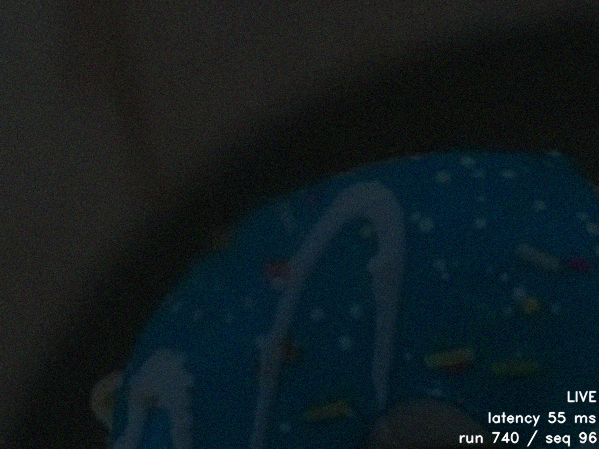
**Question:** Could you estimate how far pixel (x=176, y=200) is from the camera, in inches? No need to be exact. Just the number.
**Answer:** 6

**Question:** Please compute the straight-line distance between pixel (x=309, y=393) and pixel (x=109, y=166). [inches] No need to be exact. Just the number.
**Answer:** 3

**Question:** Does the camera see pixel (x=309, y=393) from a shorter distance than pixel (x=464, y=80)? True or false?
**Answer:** true

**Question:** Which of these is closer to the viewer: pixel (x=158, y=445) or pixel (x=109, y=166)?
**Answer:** pixel (x=158, y=445)

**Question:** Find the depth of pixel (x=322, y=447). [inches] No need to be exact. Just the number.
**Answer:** 3

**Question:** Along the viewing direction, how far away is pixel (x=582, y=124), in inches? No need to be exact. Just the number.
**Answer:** 5

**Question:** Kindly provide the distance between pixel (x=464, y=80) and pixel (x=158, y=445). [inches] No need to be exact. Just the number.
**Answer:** 3

